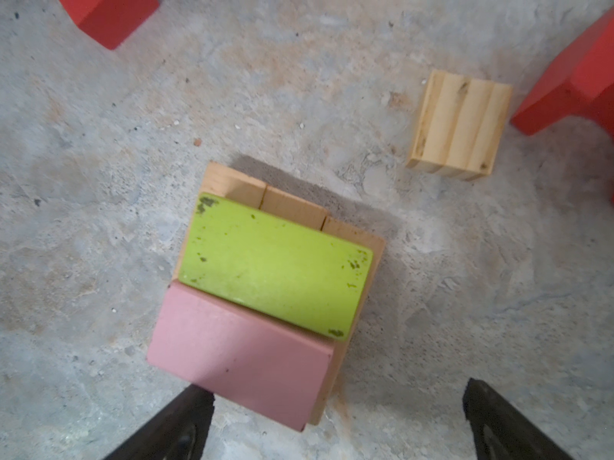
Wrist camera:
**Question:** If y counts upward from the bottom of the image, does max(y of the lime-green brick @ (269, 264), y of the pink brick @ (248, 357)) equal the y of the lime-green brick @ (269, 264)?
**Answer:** yes

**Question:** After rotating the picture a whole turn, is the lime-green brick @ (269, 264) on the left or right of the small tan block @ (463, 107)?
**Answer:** left

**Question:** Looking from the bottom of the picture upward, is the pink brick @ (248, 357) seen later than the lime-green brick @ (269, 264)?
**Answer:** no

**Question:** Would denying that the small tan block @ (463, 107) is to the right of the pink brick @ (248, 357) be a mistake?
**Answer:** yes

